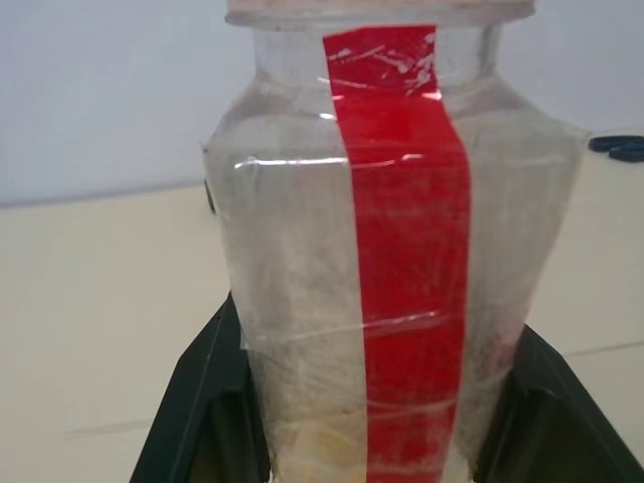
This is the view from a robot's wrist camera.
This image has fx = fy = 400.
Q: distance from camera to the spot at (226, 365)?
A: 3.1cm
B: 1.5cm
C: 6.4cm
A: C
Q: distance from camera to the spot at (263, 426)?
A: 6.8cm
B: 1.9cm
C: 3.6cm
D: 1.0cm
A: A
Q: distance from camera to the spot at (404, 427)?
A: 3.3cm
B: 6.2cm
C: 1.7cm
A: B
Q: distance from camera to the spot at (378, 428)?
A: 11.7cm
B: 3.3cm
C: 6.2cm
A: C
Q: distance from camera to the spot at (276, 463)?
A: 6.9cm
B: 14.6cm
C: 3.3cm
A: A
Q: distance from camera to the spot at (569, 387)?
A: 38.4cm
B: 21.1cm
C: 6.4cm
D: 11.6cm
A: C
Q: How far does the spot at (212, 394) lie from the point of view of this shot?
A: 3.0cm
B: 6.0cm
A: B
